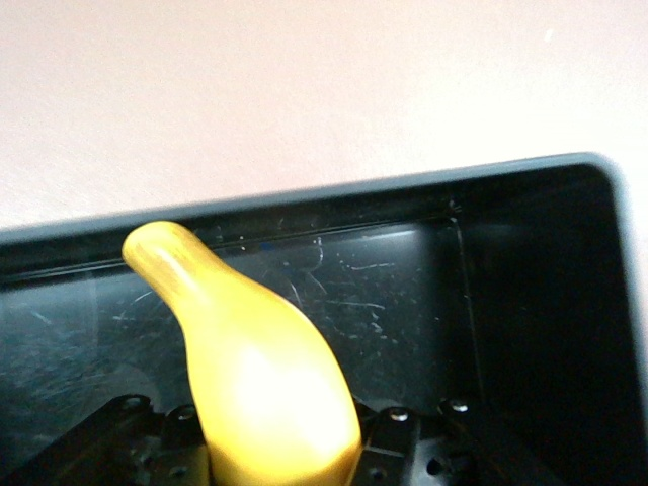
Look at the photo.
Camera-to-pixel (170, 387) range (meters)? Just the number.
0.197
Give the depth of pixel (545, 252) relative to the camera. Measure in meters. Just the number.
0.173
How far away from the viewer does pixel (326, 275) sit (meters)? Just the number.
0.209
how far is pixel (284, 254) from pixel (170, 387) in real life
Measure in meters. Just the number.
0.088
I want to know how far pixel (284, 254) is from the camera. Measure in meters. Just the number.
0.207
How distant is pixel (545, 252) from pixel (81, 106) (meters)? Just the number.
0.237
